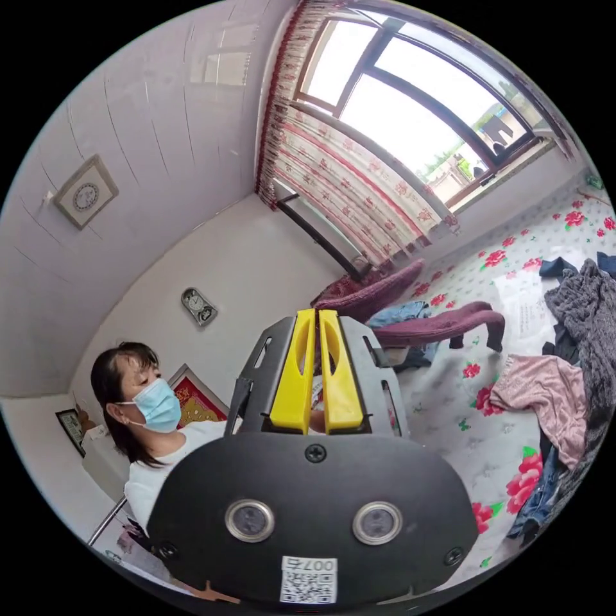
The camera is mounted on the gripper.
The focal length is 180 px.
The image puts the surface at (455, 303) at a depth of 0.99m.
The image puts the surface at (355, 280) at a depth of 2.14m.
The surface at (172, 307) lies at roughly 2.14m from the camera.
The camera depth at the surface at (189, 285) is 2.21m.
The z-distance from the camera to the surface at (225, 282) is 2.32m.
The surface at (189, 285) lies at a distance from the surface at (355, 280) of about 2.25m.
